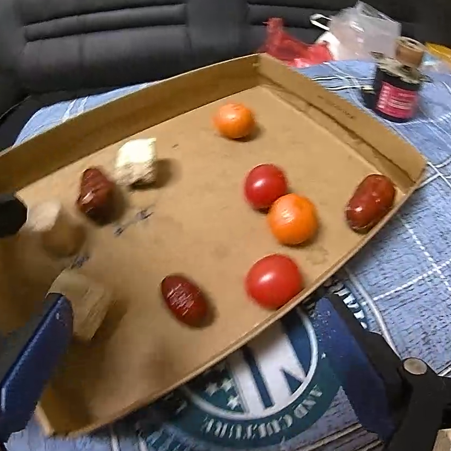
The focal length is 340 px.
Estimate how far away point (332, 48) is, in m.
0.72
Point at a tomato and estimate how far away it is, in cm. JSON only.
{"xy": [272, 283], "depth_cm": 17.4}
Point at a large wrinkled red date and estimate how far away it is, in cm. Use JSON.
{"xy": [181, 293], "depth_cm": 17.8}
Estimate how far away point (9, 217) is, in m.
0.12
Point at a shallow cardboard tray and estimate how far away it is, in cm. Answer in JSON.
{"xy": [196, 226], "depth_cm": 22.5}
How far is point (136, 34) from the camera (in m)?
1.01
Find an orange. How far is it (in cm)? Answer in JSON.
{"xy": [293, 214], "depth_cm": 20.1}
